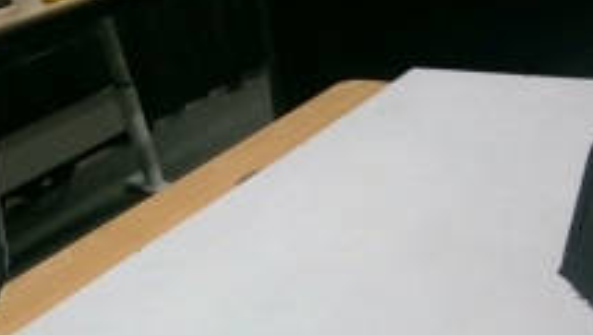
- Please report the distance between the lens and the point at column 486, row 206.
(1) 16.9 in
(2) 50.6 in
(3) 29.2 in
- 1
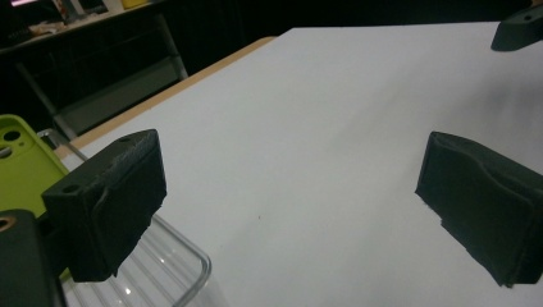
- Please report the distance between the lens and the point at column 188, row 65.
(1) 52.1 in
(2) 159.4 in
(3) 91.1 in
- 3
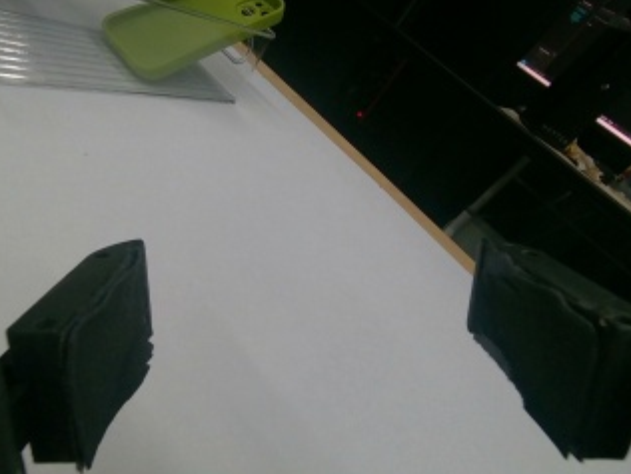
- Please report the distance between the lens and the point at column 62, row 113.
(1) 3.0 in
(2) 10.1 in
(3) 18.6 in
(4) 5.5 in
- 2
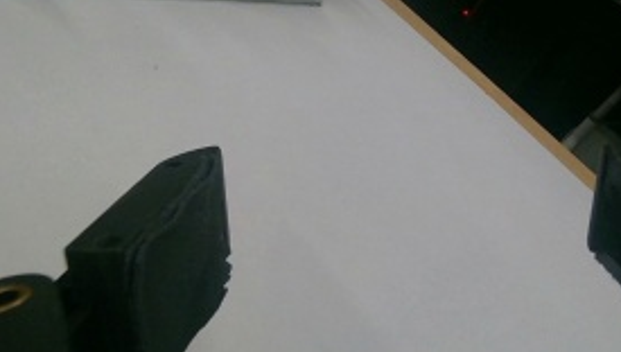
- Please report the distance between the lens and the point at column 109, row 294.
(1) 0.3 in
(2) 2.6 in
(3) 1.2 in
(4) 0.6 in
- 2
